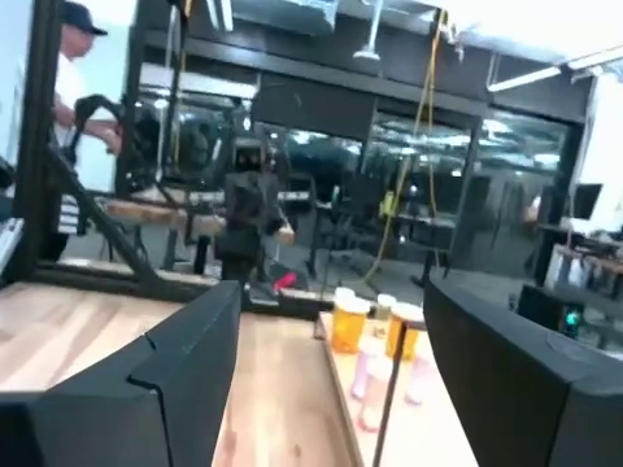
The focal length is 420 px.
Camera-to-bottles at [360, 324] range?
[A] 0.55m
[B] 0.26m
[A]

If I'm looking through this camera, how far away is the spot at [400, 47]?
[A] 4.28m
[B] 8.29m
[C] 31.07m
[D] 16.05m
[A]

Compute the depth of the spot at [255, 39] in camera coordinates.
[A] 9.41m
[B] 6.16m
[C] 4.03m
[D] 14.39m
[C]

How far is the spot at [491, 177] from where the picture was taken?
[A] 9.37m
[B] 4.46m
[B]

Report the depth value at the spot at [517, 256].
[A] 10.96m
[B] 4.53m
[C] 7.04m
[D] 2.91m
[B]

